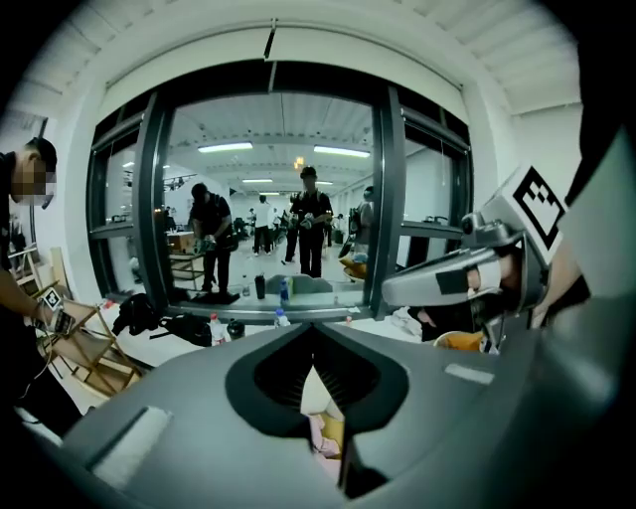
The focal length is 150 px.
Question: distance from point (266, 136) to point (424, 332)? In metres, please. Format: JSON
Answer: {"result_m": 3.936}

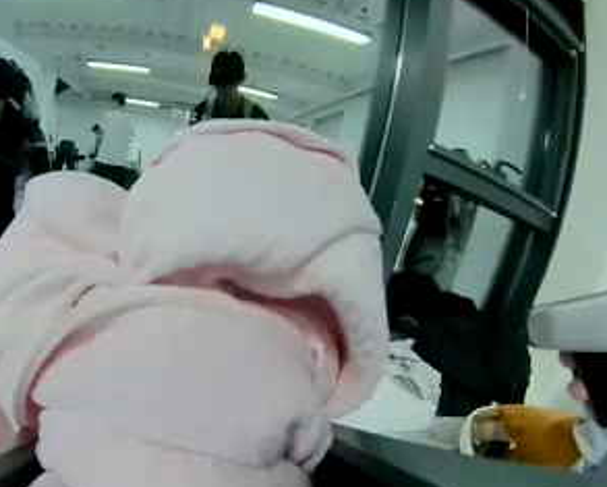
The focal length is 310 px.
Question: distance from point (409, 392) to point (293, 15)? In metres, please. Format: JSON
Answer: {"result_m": 3.139}

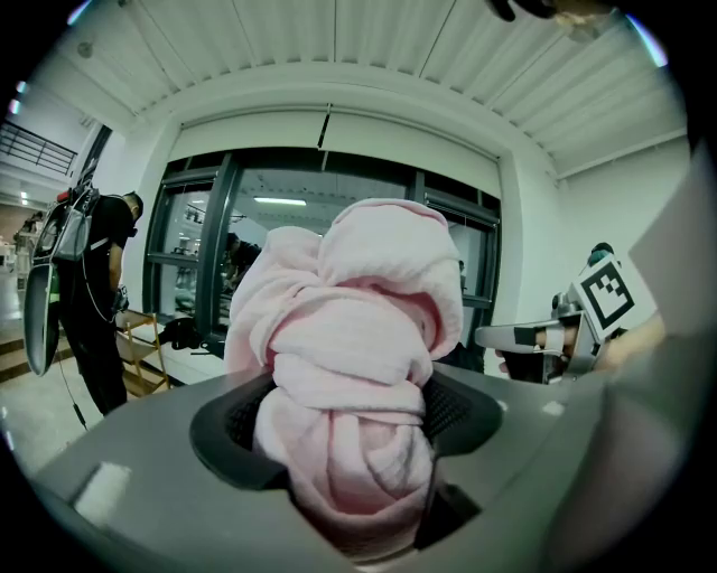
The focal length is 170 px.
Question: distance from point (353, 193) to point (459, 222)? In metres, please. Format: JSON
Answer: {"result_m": 2.546}

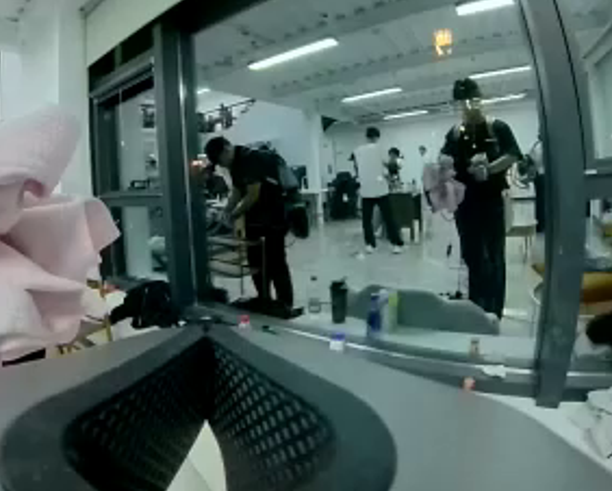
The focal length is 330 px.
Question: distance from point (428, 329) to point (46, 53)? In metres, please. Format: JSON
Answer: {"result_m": 3.151}

